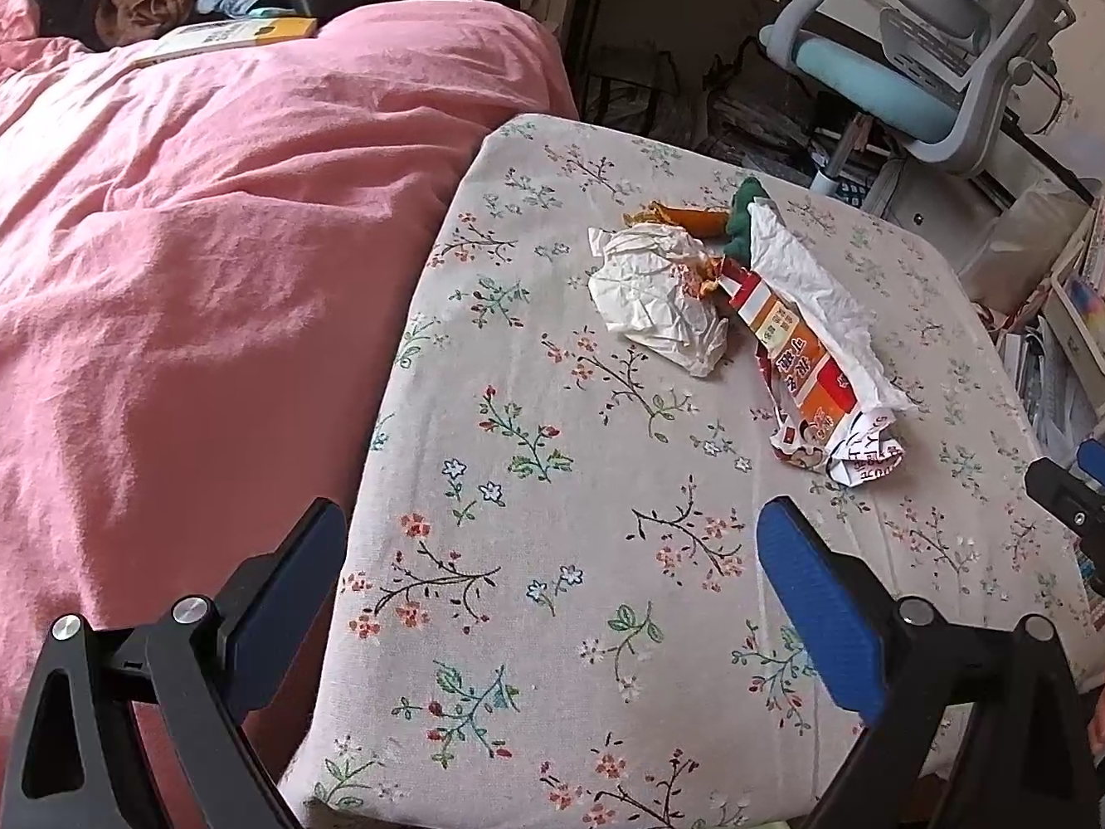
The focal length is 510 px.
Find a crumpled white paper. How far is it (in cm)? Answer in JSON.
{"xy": [655, 306], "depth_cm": 26.8}
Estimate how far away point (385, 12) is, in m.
0.48
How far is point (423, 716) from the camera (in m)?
0.14
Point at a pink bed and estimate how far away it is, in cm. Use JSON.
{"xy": [138, 285], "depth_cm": 17.4}
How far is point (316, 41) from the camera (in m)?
0.40
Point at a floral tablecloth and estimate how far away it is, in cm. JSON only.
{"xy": [552, 526], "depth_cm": 19.6}
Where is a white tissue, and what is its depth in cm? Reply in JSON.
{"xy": [809, 298], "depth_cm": 28.3}
